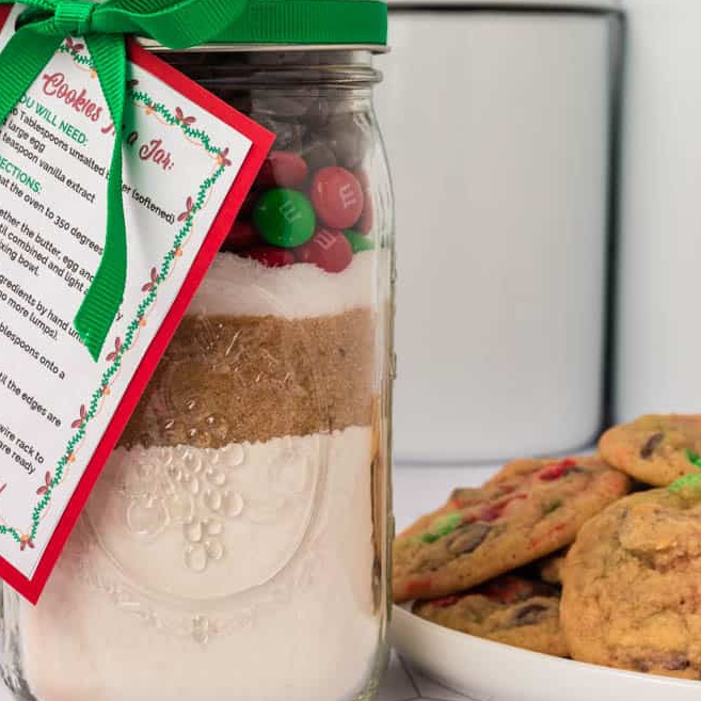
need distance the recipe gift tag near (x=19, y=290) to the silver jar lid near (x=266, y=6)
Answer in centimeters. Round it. 9cm or so.
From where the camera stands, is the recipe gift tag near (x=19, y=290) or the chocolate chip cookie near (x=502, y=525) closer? Going with the recipe gift tag.
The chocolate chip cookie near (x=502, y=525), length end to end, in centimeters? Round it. It comes to about 7cm.
